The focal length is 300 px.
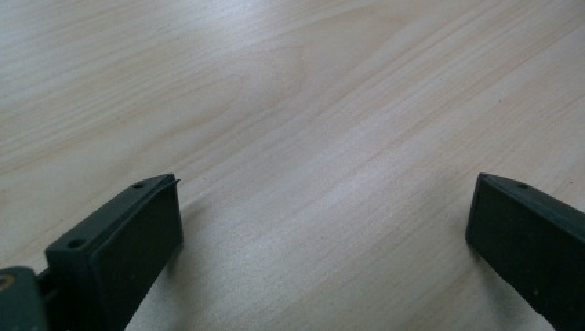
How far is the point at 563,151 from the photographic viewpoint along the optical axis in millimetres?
113

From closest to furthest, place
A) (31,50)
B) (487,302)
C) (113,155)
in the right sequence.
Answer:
(487,302) → (113,155) → (31,50)

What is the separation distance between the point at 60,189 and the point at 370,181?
0.112 meters

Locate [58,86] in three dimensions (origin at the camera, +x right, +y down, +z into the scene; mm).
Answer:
(-101, -34, 129)

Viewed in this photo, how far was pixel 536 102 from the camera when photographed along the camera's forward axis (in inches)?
4.84

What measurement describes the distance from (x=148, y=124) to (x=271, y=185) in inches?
2.23

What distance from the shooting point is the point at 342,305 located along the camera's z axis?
9.0 centimetres

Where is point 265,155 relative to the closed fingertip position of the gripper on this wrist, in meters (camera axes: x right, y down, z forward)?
(-0.020, -0.010, 0.000)

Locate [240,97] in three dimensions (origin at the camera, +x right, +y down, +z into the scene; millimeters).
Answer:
(-21, -28, 125)

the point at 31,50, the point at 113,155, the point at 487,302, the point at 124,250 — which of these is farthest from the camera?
the point at 31,50

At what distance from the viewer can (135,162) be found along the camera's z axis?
112 mm

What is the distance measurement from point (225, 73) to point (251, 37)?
25 millimetres

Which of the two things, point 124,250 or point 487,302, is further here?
point 487,302

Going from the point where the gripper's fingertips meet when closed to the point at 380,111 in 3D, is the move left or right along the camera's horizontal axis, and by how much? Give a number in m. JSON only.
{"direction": "right", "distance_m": 0.026}

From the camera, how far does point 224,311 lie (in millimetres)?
89

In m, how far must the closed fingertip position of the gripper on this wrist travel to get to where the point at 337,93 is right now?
0.040

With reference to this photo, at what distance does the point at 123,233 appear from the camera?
2.49 inches

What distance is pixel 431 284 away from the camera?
92 millimetres

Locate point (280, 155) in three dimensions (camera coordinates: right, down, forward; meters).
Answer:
(-0.004, -0.004, 0.113)

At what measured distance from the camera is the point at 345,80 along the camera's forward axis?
0.423ft

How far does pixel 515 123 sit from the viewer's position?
11.9 cm

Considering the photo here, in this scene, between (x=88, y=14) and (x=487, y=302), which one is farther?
(x=88, y=14)

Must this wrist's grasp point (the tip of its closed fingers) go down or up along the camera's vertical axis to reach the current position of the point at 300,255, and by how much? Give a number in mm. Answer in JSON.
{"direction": "down", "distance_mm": 23}

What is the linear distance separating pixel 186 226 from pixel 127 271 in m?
0.036

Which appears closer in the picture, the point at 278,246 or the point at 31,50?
the point at 278,246

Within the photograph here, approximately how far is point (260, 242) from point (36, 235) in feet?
0.248

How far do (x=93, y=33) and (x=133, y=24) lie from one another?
0.019 m
